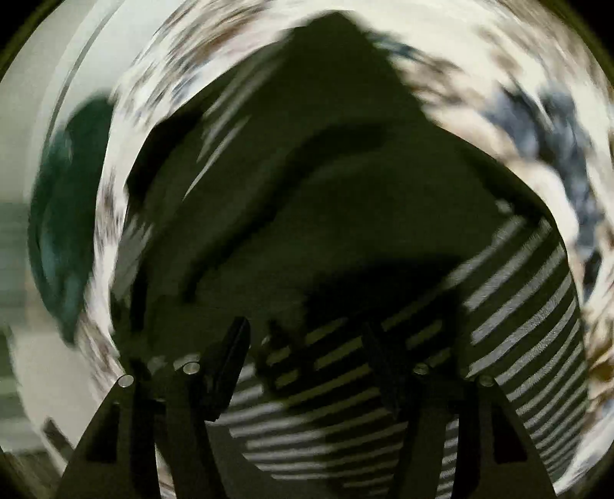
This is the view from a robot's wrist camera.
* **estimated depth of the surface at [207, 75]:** 12.9 cm
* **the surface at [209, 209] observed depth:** 11.8 cm
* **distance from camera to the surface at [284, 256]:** 10.4 cm
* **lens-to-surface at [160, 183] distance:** 14.5 cm
